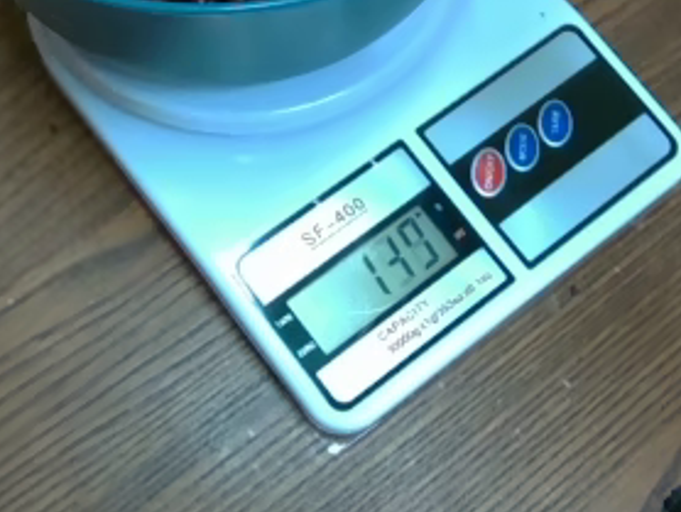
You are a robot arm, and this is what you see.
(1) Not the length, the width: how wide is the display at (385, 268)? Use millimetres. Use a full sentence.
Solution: A gripper closing on the display at (385, 268) needs an opening of about 20 millimetres.
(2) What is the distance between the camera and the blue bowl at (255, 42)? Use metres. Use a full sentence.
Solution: From the lens, the blue bowl at (255, 42) is about 0.188 metres away.
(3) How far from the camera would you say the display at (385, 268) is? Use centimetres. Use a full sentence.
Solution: The display at (385, 268) appears at a camera distance of 23.9 centimetres.
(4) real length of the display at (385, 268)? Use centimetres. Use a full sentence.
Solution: The actual length of the display at (385, 268) is close to 5.0 centimetres.
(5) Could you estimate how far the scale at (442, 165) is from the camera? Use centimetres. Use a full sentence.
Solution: In this image, the depth of the scale at (442, 165) is roughly 24.7 centimetres.
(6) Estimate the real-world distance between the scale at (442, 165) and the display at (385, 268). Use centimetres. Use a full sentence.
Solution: The segment joining the scale at (442, 165) and the display at (385, 268) has a length of 3.8 centimetres.
